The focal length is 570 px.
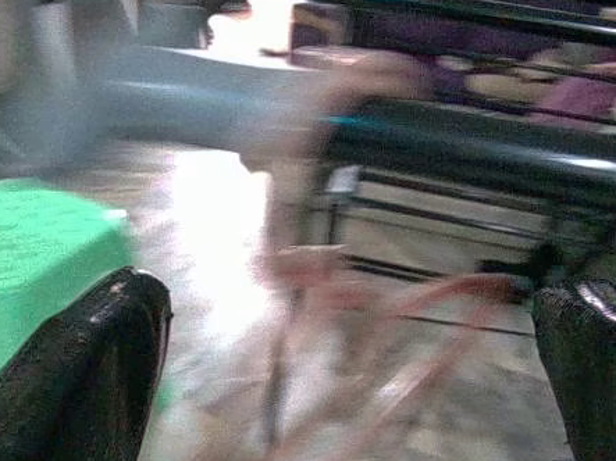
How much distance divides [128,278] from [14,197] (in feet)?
2.92

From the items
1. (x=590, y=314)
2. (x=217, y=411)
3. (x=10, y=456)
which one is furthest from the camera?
(x=217, y=411)

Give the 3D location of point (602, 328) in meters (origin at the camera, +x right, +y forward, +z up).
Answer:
(0.043, 0.081, -0.014)

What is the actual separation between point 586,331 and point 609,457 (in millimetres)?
18

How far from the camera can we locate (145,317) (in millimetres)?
86

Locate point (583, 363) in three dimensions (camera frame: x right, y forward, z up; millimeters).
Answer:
(42, 85, -20)

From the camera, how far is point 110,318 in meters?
0.08

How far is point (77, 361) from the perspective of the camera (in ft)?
0.22

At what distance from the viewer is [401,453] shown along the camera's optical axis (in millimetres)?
1003

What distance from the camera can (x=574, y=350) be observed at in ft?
0.29

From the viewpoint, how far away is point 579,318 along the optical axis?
8.7 centimetres

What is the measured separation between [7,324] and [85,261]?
0.14 m

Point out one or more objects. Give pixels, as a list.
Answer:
- blurred pink hanger (338, 393)

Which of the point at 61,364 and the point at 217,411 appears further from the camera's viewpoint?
the point at 217,411

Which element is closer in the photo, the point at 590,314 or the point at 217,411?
the point at 590,314

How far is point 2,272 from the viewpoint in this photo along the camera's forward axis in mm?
723

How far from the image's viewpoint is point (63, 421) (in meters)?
0.06
